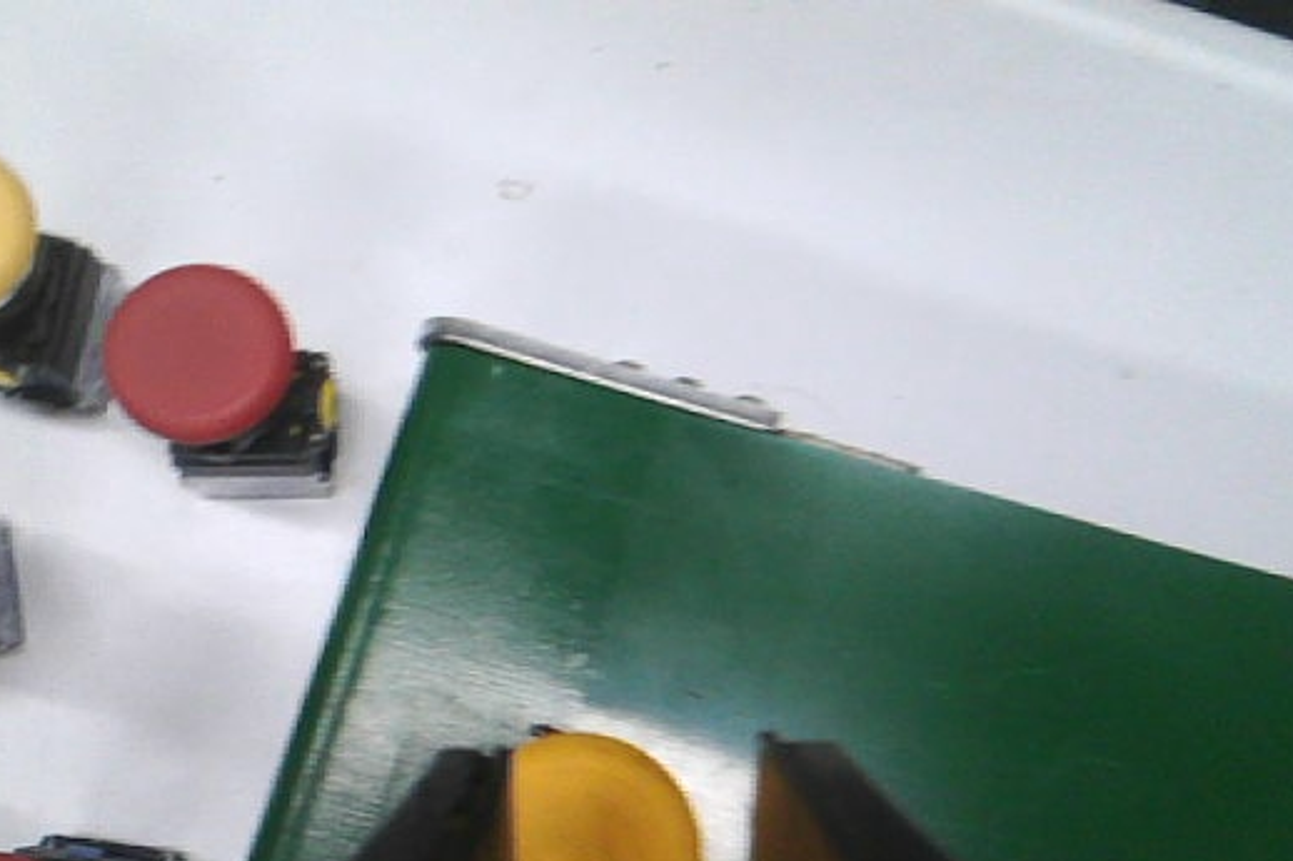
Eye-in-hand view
A grasp on the red button @ x=198, y=350 requires a jaw opening of about 4 centimeters.
In this image, the depth of the red button @ x=198, y=350 is roughly 25 centimeters.
